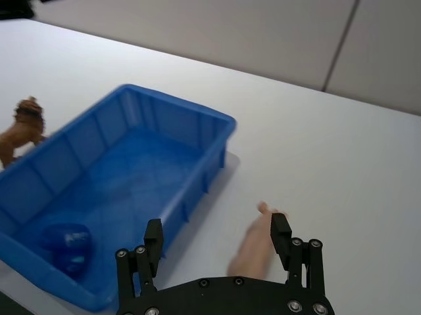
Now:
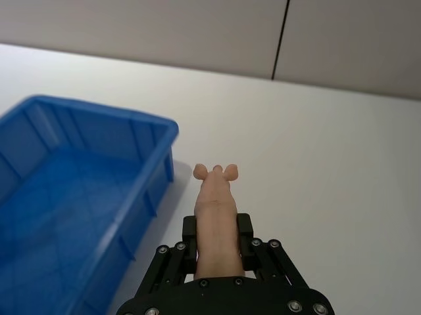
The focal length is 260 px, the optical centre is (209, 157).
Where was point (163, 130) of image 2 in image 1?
[224, 125]
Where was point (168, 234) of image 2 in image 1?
[215, 208]
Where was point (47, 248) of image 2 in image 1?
[124, 202]
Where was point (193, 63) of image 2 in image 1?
[252, 67]
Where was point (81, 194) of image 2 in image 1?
[151, 166]
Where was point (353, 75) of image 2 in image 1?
[407, 95]
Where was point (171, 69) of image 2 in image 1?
[232, 71]
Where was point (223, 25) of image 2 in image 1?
[285, 37]
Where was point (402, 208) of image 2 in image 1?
out of view
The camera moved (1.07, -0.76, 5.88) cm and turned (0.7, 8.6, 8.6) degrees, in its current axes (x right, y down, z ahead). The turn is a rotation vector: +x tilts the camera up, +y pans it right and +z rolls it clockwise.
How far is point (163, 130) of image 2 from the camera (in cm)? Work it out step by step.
Same point in image 1: (224, 125)
Lens distortion: small
With the camera's turn undone = (224, 125) rotated by (-0.7, -8.6, -8.6) degrees = (180, 129)
Shift in x = 180 − 163 = 17 px
Pixels from centre = 180 − 209 = -29 px
Depth = (focal length × move right − pixels from centre × move ahead) ÷ shift = (260 × 1.07 − (-29) × 5.88) ÷ 17 = (278.2 − (-170.52)) ÷ 17 = 448.72 ÷ 17 = 26.4 cm
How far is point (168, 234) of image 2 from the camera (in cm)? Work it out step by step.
Same point in image 1: (215, 208)
Lens distortion: small
With the camera's turn undone = (215, 208) rotated by (-0.7, -8.6, -8.6) degrees = (184, 213)
Shift in y = 213 − 234 = -21 px
Pixels from centre = 213 − 157 = 56 px
Depth = (focal length × move down − pixels from centre × move ahead) ÷ shift = (260 × (-0.76) − 56 × 5.88) ÷ (-21) = (-197.6 − 329.28) ÷ (-21) = -526.88 ÷ (-21) = 25.1 cm
